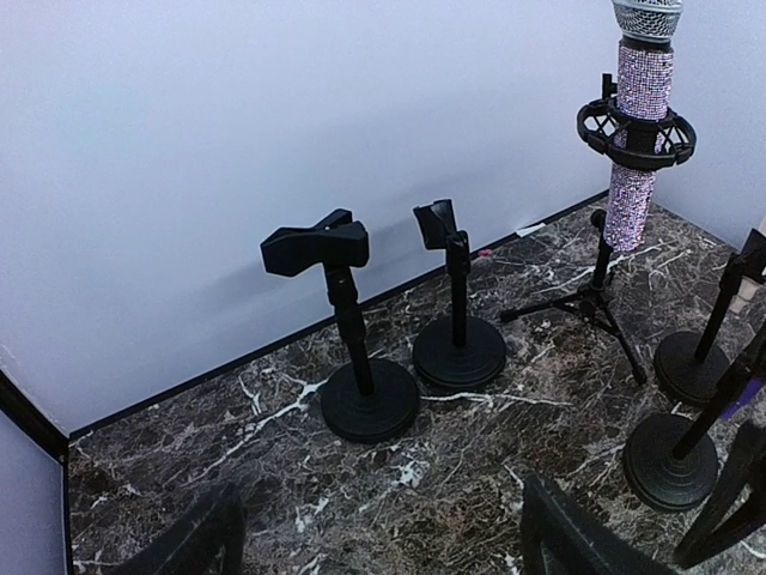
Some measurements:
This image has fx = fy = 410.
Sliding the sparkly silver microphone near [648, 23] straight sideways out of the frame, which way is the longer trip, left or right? left
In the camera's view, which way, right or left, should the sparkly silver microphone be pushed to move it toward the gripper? left
